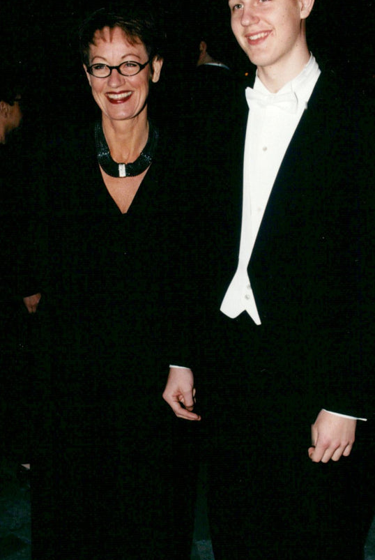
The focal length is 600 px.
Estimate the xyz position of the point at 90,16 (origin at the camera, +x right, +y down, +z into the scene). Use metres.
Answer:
(-0.24, -0.65, 1.52)

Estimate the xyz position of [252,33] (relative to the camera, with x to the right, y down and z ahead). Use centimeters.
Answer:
(14, -53, 132)

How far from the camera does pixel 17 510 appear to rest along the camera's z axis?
8.47 ft

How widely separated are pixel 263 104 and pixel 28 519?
201 centimetres

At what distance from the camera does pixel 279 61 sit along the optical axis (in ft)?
4.37

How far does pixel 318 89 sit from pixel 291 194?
0.78ft

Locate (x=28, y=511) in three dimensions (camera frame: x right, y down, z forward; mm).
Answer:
(-681, 996, 2572)

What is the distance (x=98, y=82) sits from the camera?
60.5 inches

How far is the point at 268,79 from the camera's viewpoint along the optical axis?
4.47 ft

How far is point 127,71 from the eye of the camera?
5.03 feet

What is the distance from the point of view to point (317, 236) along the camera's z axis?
4.28 ft

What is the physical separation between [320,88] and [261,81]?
143mm

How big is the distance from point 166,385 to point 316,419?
417mm

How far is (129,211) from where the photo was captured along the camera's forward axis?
151cm

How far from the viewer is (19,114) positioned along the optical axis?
286 centimetres

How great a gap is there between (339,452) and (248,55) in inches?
36.2

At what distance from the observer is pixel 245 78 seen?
10.1 ft
